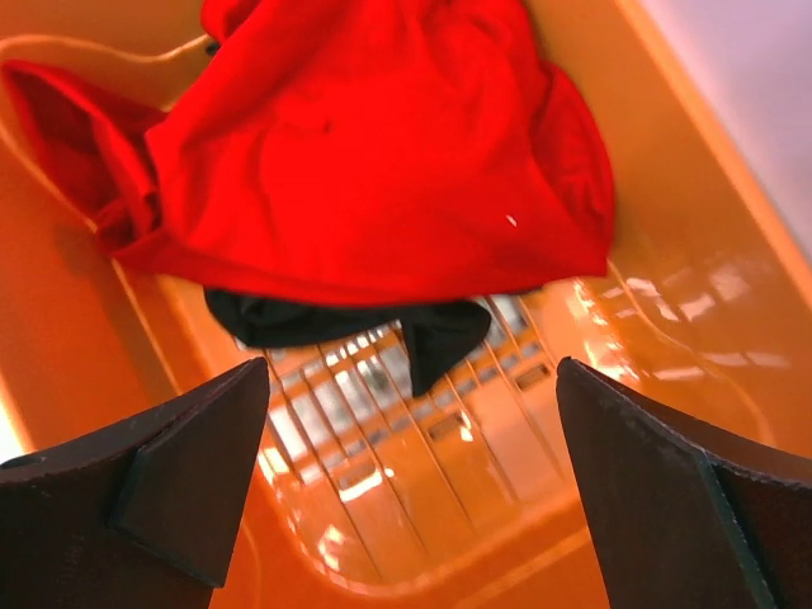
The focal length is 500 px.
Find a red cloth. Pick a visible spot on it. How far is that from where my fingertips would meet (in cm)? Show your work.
Where the fingertips would meet: at (411, 372), depth ~ 14.9 cm
Red cloth: at (368, 152), depth ~ 23.4 cm
Forward = object depth - fingertip depth = 23.4 - 14.9 = 8.5 cm
Right of the fingertips ~ -2.1 cm
Down from the fingertips ~ -9.3 cm
Straight-line distance = sqrt(forward**2 + right**2 + down**2) = sqrt(8.5**2 + (-2.1)**2 + (-9.3)**2) = 12.8 cm
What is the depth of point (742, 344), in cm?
22.6
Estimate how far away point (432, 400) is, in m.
0.317
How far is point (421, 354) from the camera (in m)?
0.305
